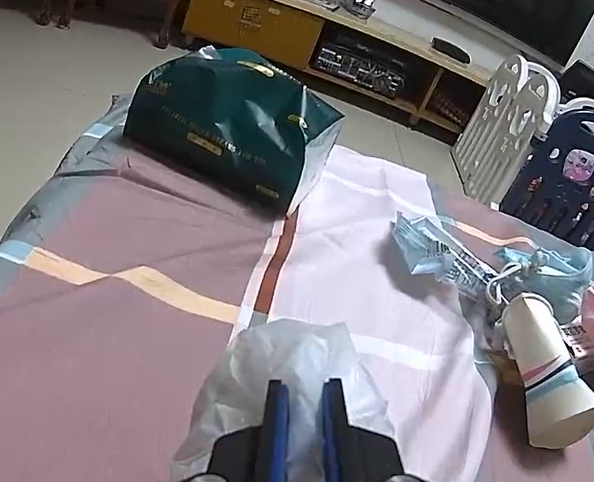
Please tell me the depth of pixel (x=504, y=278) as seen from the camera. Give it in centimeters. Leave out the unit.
34
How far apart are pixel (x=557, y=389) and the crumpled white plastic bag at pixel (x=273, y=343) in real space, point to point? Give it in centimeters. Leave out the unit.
21
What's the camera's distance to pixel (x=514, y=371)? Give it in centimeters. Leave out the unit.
30
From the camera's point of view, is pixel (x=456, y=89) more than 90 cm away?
Yes
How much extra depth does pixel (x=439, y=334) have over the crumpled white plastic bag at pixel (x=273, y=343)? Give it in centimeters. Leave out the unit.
19
